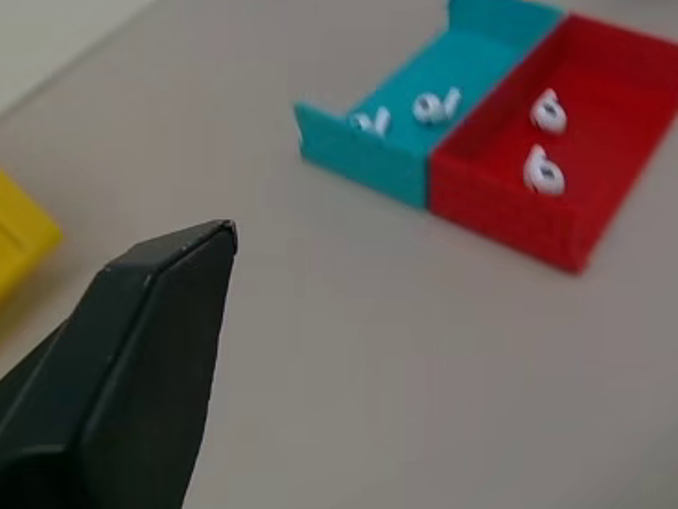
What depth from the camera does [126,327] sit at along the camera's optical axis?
0.07 metres

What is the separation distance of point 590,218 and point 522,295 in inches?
1.68

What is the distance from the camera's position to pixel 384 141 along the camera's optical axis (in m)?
0.30

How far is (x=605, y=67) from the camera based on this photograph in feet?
1.20

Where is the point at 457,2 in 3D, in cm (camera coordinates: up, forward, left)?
(14.2, 39.7, -6.7)

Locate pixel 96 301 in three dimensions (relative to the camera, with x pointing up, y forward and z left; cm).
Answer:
(-0.5, 7.6, 2.4)

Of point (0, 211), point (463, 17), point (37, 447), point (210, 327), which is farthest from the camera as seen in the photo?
point (463, 17)

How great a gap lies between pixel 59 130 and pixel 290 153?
11.7cm

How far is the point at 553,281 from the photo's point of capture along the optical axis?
10.97 inches

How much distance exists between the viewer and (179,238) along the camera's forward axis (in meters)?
0.09

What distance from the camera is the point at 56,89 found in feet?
1.27

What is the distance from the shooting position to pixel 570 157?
326 millimetres

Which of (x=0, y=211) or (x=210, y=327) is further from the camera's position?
(x=0, y=211)

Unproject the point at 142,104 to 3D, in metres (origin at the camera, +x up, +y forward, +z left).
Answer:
(0.076, 0.372, 0.098)

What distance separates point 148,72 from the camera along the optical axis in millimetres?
390

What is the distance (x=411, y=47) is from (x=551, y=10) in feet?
0.25

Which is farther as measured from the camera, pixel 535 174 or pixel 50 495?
pixel 535 174

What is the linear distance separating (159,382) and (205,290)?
0.057 ft

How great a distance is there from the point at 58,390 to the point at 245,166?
0.894ft

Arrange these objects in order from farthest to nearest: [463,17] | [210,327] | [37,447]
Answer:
[463,17], [210,327], [37,447]

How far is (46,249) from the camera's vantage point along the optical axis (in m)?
0.29

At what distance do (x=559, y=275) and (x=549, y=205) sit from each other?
0.094 ft

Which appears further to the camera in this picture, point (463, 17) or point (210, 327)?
point (463, 17)
